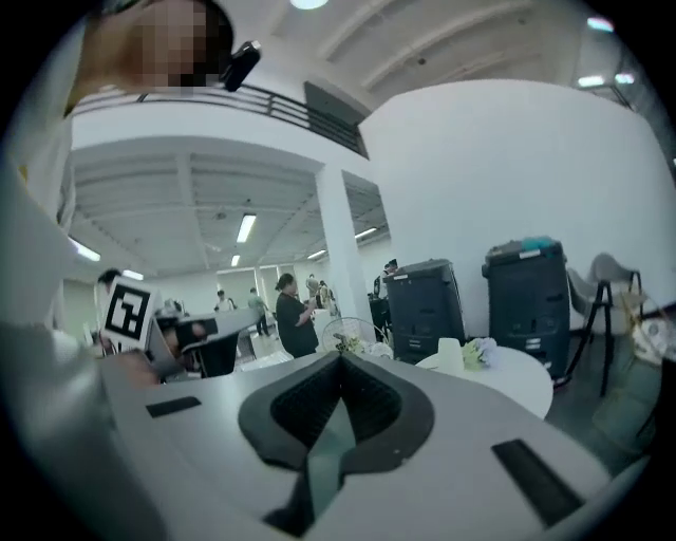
The distance from the camera to the spot at (442, 176) is 1.51 m.
The straight-line distance between the spot at (442, 176) and the spot at (472, 182) is 0.36 m.
Seen from the camera, the spot at (333, 175) lies at a depth of 1.60 m.
The distance from the camera to the spot at (219, 189) is 1.75 m.
Looking through the camera, the spot at (381, 126) is about 1.92 m away.
The range from the camera to the spot at (456, 293) is 1.19 m.
In this image, the depth of the spot at (472, 182) is roughly 1.27 m.
